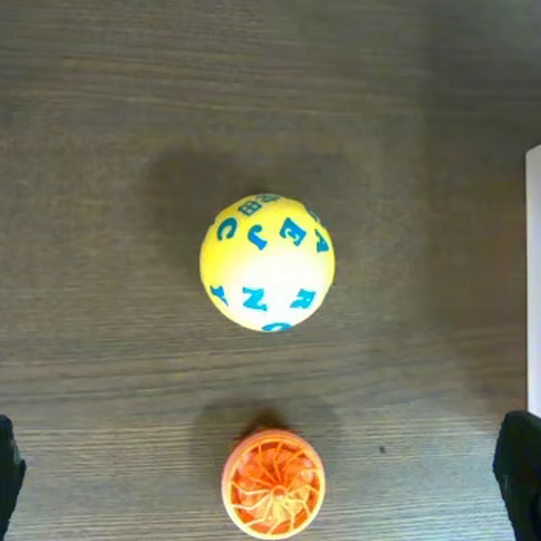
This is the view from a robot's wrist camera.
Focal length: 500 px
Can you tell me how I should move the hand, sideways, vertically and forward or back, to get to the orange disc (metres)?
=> Right 0.005 meters, down 0.132 meters and forward 0.101 meters.
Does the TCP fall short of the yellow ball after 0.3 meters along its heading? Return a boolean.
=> False
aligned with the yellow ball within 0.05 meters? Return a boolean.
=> True
